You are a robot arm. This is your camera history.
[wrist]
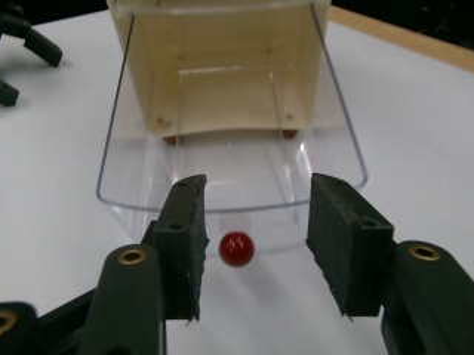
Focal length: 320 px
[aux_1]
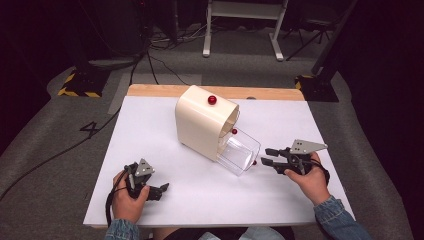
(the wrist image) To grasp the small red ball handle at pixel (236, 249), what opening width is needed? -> 17 mm
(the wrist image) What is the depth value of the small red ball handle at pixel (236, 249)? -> 144 mm
